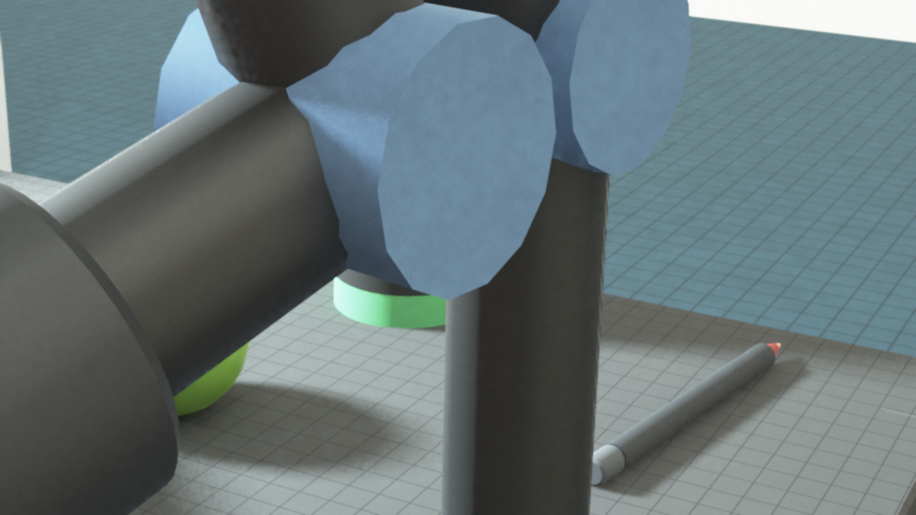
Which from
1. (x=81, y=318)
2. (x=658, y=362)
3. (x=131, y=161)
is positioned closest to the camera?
(x=81, y=318)

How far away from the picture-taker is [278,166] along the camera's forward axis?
264 millimetres

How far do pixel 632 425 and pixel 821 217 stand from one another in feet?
8.760

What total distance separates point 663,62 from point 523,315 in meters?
0.070

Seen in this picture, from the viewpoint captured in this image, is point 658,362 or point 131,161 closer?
point 131,161

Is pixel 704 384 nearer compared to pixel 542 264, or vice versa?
pixel 542 264

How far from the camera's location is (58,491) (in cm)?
22.8

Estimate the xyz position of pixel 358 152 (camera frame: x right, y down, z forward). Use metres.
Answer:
(-0.017, -0.018, 0.263)

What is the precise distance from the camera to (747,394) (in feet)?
2.009

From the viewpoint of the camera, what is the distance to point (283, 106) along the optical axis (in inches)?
10.67

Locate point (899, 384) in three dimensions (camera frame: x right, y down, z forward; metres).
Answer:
(0.180, 0.052, 0.625)

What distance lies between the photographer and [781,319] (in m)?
2.631

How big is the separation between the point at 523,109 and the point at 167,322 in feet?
0.268

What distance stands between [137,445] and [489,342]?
0.520 feet

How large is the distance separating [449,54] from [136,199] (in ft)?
0.195

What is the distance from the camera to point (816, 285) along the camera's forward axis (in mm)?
2790

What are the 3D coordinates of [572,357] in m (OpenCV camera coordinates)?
(0.029, 0.025, 0.387)

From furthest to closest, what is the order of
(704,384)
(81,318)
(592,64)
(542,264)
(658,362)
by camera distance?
(658,362)
(704,384)
(542,264)
(592,64)
(81,318)

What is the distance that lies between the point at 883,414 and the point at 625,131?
0.922 feet

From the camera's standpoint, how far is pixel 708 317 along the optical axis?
688mm

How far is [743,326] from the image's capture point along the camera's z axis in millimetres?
679

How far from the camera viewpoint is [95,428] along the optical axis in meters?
0.230

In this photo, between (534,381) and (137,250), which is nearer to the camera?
(137,250)
